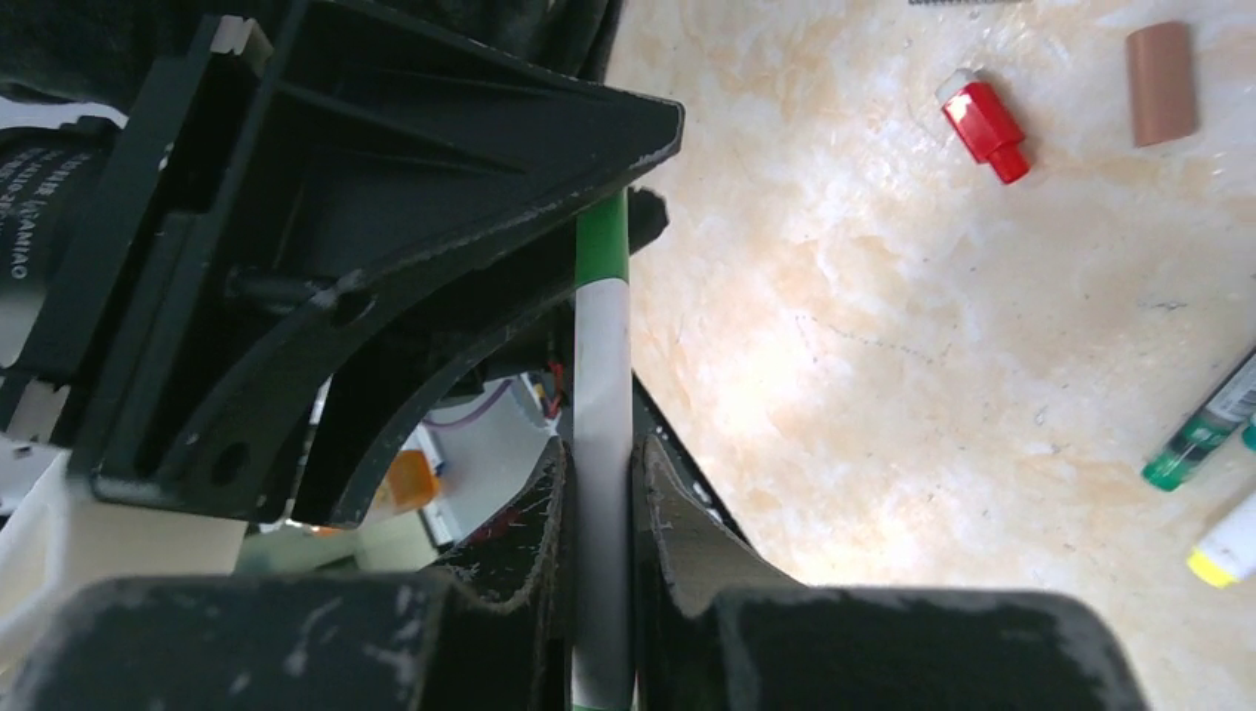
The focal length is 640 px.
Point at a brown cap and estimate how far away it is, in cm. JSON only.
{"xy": [1160, 62], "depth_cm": 16.9}
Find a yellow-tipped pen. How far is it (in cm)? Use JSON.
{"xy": [1227, 545], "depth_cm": 17.7}
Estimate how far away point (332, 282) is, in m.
0.115
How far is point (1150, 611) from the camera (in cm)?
20.6
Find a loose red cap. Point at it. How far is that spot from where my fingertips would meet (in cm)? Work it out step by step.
Where the fingertips would meet: pixel (611, 448), depth ≈ 14.9 cm
Loose red cap: pixel (985, 126), depth ≈ 20.5 cm
Forward = object depth - fingertip depth = 20.5 - 14.9 = 5.6 cm
Right of the fingertips ≈ 11.9 cm
Down from the fingertips ≈ -9.6 cm
Straight-line distance = √(forward² + right² + down²) = √(5.6² + 11.9² + (-9.6)²) = 16.3 cm
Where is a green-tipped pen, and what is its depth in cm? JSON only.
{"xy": [1193, 445], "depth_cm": 18.1}
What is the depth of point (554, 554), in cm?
8.4
